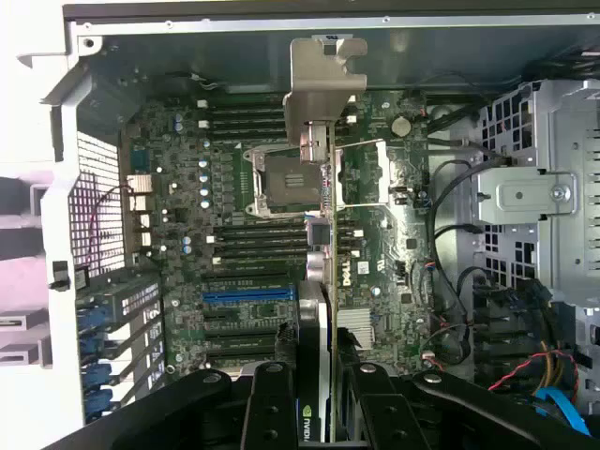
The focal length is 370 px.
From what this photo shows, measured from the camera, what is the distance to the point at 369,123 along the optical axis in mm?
379

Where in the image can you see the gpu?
(325,244)

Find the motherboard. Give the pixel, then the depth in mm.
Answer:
(235, 235), 375 mm

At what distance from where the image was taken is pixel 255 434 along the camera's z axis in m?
0.074

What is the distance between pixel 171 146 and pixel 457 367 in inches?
14.74

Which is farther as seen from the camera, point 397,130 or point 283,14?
point 397,130

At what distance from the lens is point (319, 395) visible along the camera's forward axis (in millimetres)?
136

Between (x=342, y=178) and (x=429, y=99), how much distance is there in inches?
4.88

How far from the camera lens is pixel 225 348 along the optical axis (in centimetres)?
37.8

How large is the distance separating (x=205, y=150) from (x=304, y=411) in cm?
29.3

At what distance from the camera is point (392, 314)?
0.384m

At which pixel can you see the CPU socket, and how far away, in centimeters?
[286,179], 36.9 centimeters

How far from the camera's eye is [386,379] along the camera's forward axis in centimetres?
10.2

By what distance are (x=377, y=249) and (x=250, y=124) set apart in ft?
0.594

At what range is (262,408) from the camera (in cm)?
8.5

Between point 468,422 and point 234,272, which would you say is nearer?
point 468,422

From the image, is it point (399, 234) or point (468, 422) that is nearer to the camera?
point (468, 422)

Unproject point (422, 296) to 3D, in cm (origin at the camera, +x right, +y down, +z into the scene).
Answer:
(12.8, 7.0, 38.3)

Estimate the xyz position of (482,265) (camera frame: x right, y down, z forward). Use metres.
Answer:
(0.191, 0.038, 0.383)

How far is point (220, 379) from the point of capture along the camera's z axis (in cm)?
10.0
